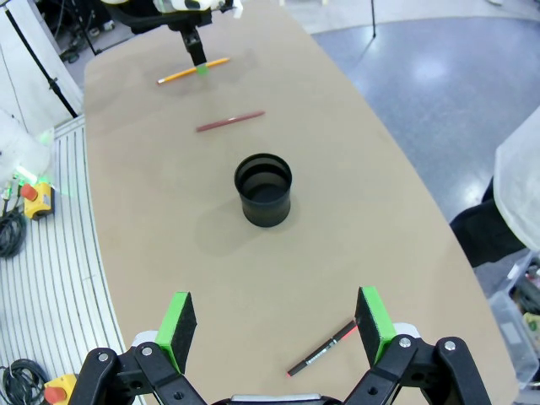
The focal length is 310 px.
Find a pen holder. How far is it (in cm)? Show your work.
Location: (263, 176)
Edges: (263, 153), (263, 226)
Size in the image = 226 − 153 = 73 px
True size ≈ 11.8 cm
Distance from the camera = focal length × true size ÷ size in the image = 310 × 11.8 ÷ 73 = 50.1 cm
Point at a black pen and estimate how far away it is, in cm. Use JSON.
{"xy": [329, 342], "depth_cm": 42.6}
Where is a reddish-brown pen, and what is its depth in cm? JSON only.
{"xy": [245, 117], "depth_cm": 59.9}
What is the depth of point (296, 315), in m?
0.452
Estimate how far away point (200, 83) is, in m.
0.647
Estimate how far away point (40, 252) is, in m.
0.642
